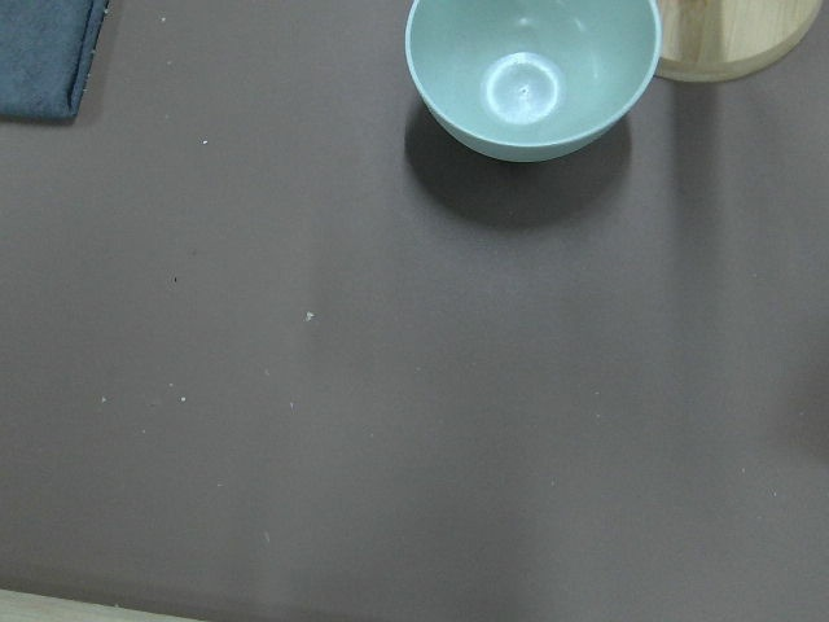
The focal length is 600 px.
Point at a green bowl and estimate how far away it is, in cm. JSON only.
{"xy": [525, 78], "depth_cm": 36.7}
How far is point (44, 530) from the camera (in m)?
0.345
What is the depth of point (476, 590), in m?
0.315
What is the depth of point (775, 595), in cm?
30.0
